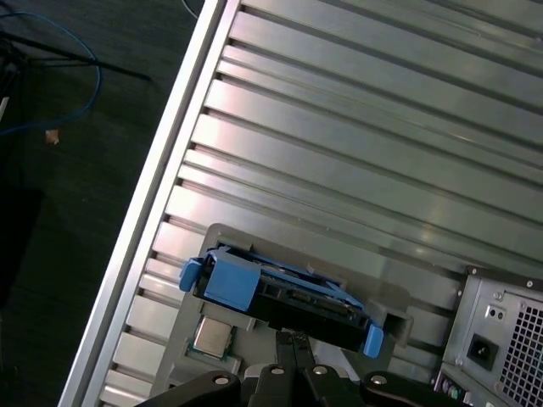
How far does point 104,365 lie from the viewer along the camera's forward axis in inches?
13.19

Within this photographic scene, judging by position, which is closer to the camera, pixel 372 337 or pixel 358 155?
pixel 372 337

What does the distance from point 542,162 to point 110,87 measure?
4.048 feet

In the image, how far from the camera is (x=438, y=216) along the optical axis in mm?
350

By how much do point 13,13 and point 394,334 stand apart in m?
1.564

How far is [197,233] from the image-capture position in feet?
1.129

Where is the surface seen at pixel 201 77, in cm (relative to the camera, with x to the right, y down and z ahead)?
(-7.4, -13.6, 35.1)

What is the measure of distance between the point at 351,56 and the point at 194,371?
1.172 feet

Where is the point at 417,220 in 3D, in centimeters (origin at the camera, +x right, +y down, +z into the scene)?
(15.3, 1.3, 34.9)

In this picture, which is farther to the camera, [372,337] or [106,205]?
[106,205]

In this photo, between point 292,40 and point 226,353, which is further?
point 292,40

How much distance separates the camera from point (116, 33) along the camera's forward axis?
1.182 metres

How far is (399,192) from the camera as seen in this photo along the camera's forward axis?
350 millimetres

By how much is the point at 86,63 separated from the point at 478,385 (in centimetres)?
124.4

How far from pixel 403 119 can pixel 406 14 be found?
0.114m

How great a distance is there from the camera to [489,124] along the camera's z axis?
0.354 meters

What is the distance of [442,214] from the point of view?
35.0cm

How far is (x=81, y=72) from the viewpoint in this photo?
1.166 meters

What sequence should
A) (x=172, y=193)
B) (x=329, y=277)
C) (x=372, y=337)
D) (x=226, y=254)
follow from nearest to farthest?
(x=372, y=337) < (x=226, y=254) < (x=329, y=277) < (x=172, y=193)

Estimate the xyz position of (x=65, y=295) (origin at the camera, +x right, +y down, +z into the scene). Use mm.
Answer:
(-699, 300, 1127)

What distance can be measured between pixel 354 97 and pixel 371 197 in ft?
0.351

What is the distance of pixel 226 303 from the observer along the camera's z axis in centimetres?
18.2

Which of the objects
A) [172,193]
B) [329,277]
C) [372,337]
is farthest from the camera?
[172,193]
